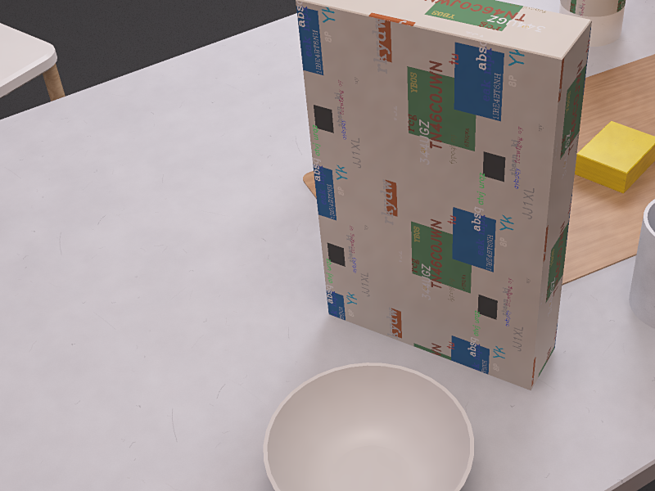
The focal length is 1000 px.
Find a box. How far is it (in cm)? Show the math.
Position in the image: (445, 170)
Edge pixels: (314, 172), (571, 201)
Size in the image = sqrt((571 - 314)**2 + (201 - 172)**2) = 259 px
True size ~ 19.8 cm
Distance = focal length * true size / size in the image = 1000 * 19.8 / 259 = 76.4 cm
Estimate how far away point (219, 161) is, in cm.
107.7
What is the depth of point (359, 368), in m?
0.779
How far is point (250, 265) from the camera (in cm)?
94.9
